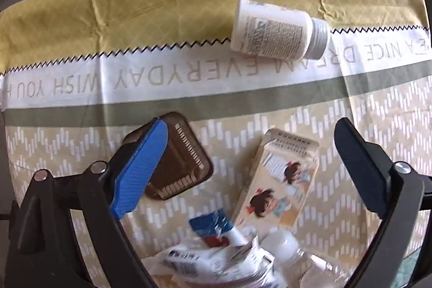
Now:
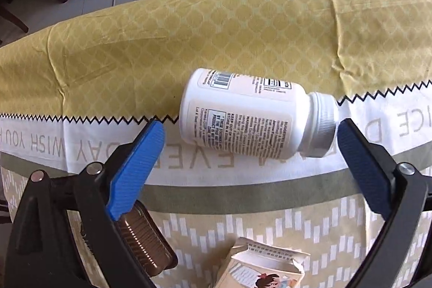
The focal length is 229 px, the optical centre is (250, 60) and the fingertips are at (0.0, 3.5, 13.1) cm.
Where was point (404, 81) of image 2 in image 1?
[367, 24]
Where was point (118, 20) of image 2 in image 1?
out of view
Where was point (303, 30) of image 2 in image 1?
out of view
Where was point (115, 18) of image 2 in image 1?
out of view
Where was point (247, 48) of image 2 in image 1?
out of view
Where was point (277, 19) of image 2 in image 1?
out of view
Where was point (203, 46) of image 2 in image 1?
out of view
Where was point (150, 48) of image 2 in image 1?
out of view
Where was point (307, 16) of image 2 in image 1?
out of view
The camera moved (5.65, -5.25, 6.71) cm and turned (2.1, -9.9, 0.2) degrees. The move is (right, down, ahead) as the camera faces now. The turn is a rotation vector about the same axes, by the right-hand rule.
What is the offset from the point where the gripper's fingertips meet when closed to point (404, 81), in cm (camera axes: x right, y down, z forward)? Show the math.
Match in image 1: (367, 24)
Lens distortion: too large to triangulate
Depth by eye: about 15.6 cm
Right of the camera: about 12.7 cm
Down from the camera: about 1.7 cm
From the fingertips = (right, down, depth) - fingertips = (12.7, 1.7, 15.6) - (0.0, 3.5, 13.1) = (12.7, -1.8, 2.5) cm
Between the fingers? no
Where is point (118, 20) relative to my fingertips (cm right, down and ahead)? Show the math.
Match in image 1: out of view, so can't triangulate
Depth by eye: about 15.1 cm
Right of the camera: about -10.0 cm
Down from the camera: about -3.0 cm
From the fingertips = (right, down, depth) - fingertips = (-10.0, -3.0, 15.1) - (0.0, 3.5, 13.1) = (-10.0, -6.5, 2.0) cm
Between the fingers? no
